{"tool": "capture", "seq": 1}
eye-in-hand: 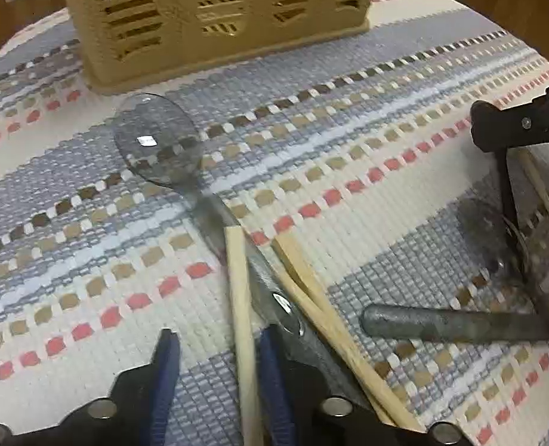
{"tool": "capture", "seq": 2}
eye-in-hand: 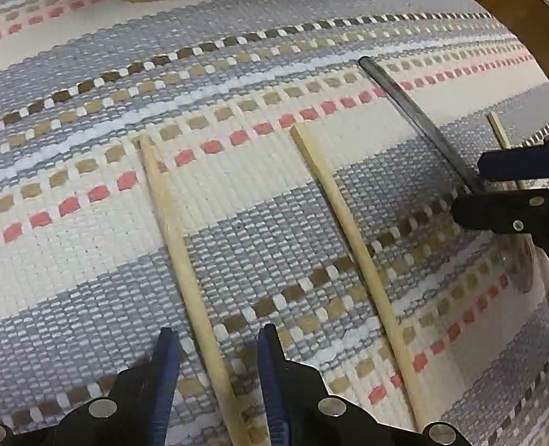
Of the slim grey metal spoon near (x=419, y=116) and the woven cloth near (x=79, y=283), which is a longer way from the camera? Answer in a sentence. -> Between the slim grey metal spoon near (x=419, y=116) and the woven cloth near (x=79, y=283), the object deeper in the scene is the slim grey metal spoon.
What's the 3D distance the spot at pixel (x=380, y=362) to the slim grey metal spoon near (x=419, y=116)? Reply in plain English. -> Straight-line distance, the spot at pixel (x=380, y=362) to the slim grey metal spoon near (x=419, y=116): 14.0 centimeters.
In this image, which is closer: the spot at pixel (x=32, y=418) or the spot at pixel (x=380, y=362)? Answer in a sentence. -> Of the spot at pixel (x=32, y=418) and the spot at pixel (x=380, y=362), the one in front from the camera's view is the spot at pixel (x=32, y=418).
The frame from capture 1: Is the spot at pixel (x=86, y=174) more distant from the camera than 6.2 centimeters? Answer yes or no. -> yes
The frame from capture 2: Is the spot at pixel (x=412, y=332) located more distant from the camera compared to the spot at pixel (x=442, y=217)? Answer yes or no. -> no
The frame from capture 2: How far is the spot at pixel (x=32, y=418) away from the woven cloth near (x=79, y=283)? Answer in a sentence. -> The vector from the spot at pixel (x=32, y=418) to the woven cloth near (x=79, y=283) has a length of 5.7 centimeters.
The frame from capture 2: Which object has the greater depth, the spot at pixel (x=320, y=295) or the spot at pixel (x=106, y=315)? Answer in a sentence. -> Checking the spot at pixel (x=320, y=295) against the spot at pixel (x=106, y=315), the farther from the camera turns out to be the spot at pixel (x=320, y=295).
